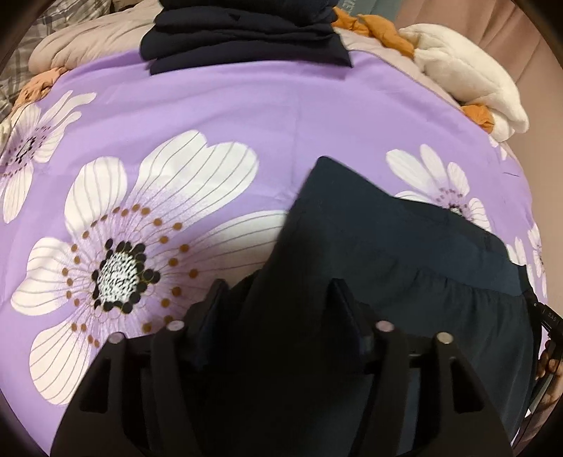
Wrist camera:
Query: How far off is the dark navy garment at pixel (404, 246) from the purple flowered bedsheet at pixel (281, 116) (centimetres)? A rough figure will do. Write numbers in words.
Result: sixteen centimetres
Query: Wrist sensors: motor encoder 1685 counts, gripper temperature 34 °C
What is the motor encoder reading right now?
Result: The motor encoder reads 1685 counts.
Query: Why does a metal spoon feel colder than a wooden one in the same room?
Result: Metal conducts heat away from your hand faster than wood does, so it feels colder even at the same temperature.
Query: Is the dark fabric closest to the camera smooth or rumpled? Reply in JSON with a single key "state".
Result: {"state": "rumpled"}
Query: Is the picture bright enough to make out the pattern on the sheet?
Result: Yes, the light is good enough to see the pattern on the sheet clearly.
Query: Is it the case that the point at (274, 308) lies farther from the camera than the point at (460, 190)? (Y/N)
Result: N
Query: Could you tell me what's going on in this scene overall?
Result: A dark garment lies loosely bunched on a purple sheet printed with big white flowers. Behind it are a stack of folded dark fabric and some cream and orange cloth along the far edge.
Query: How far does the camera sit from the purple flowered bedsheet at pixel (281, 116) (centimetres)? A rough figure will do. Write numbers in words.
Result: nineteen centimetres
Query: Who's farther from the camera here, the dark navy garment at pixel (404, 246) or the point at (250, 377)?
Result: the dark navy garment at pixel (404, 246)
